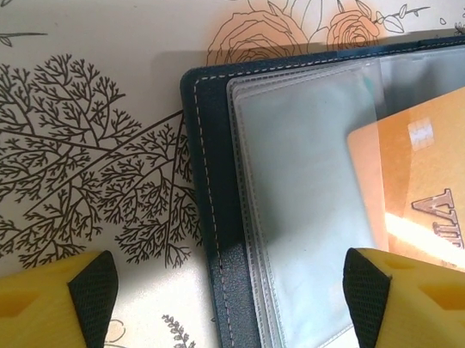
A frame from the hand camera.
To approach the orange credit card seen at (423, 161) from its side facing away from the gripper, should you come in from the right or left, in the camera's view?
Right
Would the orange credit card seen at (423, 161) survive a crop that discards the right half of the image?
No
